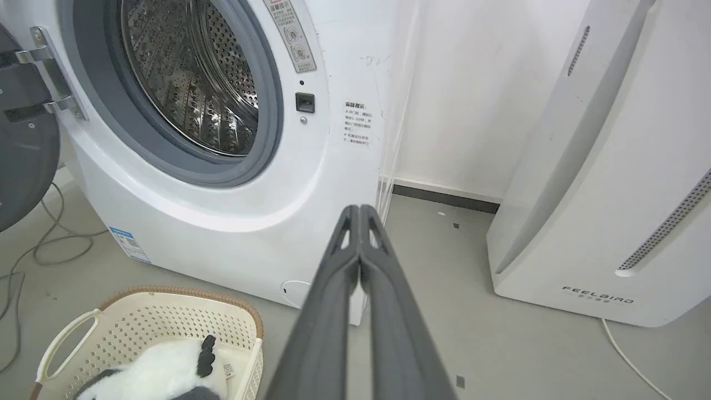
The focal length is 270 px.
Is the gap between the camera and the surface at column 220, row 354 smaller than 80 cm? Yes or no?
Yes
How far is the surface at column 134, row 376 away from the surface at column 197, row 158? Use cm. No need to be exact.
37 cm
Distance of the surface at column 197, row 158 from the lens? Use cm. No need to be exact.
52 cm
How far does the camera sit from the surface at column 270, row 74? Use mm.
315 mm
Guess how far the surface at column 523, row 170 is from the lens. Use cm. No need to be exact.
61 cm
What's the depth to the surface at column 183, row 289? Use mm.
485 mm
